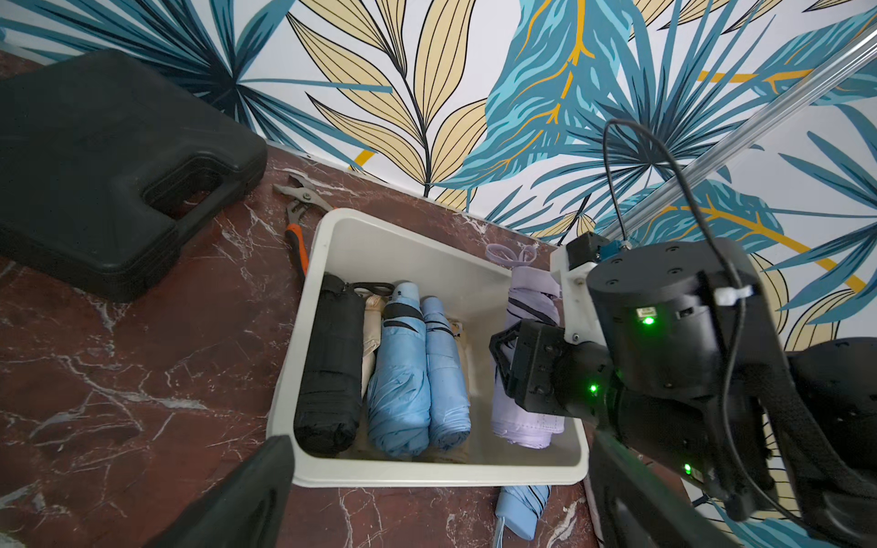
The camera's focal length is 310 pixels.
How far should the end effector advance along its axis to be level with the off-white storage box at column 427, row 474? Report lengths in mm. Approx. 69 mm.
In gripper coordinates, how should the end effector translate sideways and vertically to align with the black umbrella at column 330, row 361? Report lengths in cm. 9 cm left / 9 cm down.
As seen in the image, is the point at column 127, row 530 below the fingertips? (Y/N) Y.
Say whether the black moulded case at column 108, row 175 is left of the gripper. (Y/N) Y.
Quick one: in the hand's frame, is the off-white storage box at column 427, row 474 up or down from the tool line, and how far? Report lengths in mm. 126 mm down.
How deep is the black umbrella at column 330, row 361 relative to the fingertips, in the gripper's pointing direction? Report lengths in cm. Approx. 13 cm.
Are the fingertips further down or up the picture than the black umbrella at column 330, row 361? Down.
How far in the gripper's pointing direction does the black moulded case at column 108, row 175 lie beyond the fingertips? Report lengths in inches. Approx. 9 in.
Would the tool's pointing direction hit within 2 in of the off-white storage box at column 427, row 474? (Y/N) N.
